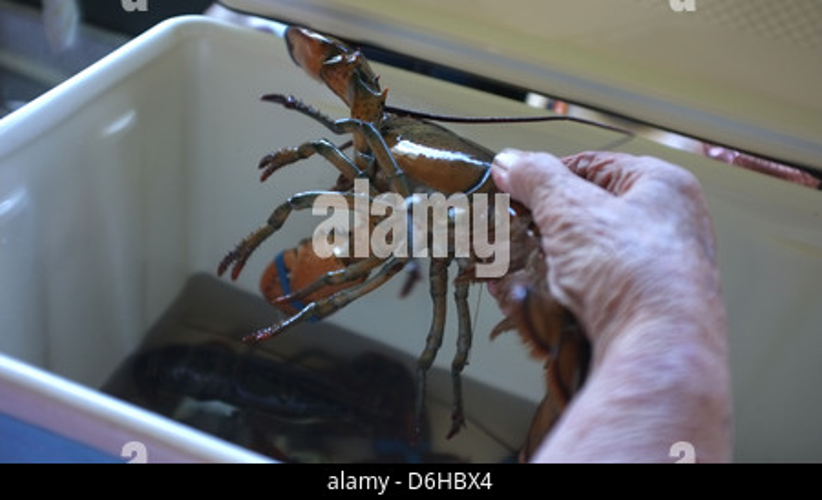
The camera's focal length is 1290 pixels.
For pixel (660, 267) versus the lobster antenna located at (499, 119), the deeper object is the lobster antenna located at (499, 119).
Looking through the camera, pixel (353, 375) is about 81.1cm away.
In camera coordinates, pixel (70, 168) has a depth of 72.7cm.
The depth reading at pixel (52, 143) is 70.9cm.
